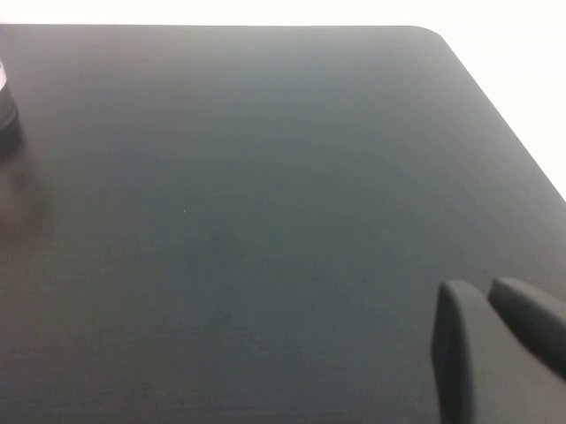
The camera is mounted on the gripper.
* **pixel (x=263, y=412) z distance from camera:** 9.5 in.
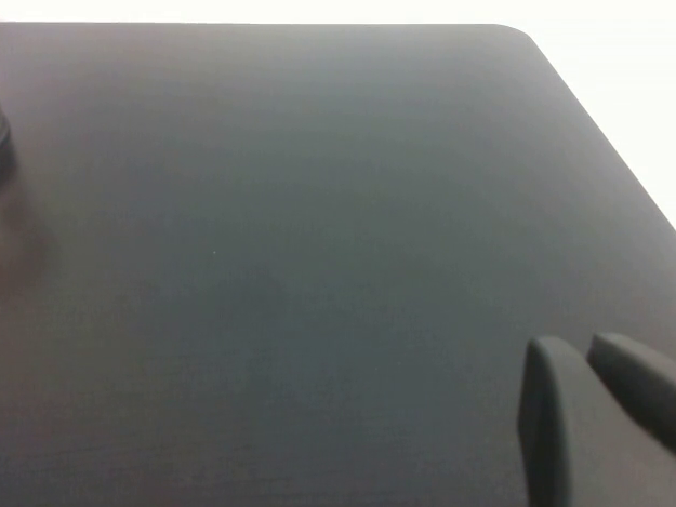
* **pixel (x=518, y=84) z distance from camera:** 20.7 in.
